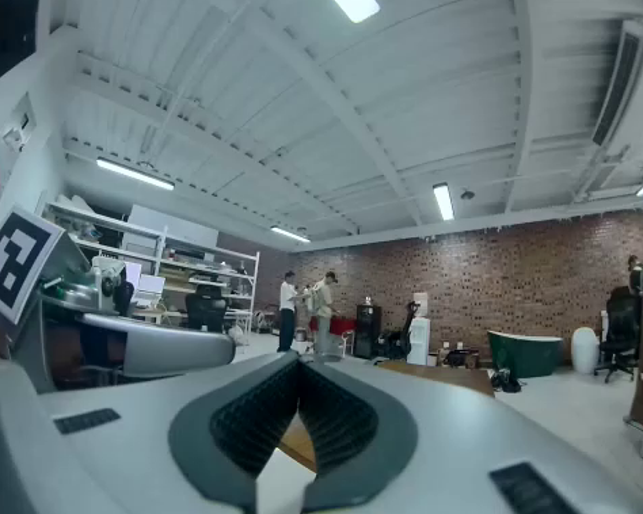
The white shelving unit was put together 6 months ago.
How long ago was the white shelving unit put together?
The white shelving unit was put together 6 months ago.
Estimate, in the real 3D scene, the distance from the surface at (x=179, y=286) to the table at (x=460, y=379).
The Euclidean distance from the surface at (x=179, y=286) to the table at (x=460, y=379) measures 3.63 m.
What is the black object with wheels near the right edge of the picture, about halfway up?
An office chair
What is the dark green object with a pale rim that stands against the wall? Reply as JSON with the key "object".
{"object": "bathtub"}
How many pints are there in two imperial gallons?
16 pints
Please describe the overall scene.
This is a wide-angle view of a large workshop or studio with a white beamed ceiling and strip lights. Two people stand near the middle, with white shelving to the left and a brick wall behind and to the right. A gripper with dark, ribbed fingers fills the bottom of the view.
